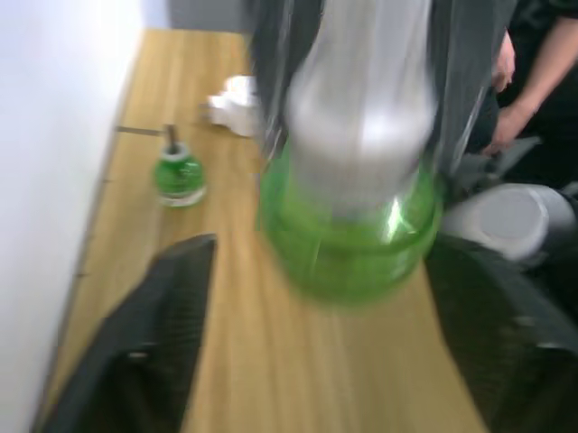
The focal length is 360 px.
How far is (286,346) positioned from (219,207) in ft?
0.457

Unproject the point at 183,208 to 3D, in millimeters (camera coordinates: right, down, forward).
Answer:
(-94, -6, 319)

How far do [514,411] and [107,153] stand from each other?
0.338 metres

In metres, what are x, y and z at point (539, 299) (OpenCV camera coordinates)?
(0.045, 0.015, 0.063)

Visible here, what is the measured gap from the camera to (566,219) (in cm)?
32.5

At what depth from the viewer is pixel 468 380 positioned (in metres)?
0.073

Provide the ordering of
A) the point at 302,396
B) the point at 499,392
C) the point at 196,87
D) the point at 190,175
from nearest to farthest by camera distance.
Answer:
the point at 499,392, the point at 302,396, the point at 190,175, the point at 196,87

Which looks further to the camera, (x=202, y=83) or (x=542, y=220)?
(x=202, y=83)

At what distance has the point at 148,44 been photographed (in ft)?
1.510

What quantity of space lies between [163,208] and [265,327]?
14.1cm

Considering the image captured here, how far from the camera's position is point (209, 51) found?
0.478 meters

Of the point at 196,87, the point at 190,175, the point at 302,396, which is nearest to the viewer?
the point at 302,396

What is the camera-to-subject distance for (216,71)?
1.499 feet

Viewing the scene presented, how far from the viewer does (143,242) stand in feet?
0.958

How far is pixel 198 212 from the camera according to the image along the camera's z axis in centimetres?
32.0

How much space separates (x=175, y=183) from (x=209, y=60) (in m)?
0.248

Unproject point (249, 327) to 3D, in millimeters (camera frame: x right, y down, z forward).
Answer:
(-28, 82, 260)

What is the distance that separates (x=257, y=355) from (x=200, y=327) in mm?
187

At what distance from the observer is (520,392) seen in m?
0.060

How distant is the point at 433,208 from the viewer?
2.94 inches

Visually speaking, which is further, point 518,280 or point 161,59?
point 161,59

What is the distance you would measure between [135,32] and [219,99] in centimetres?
15.1

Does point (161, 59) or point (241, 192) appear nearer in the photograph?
point (241, 192)
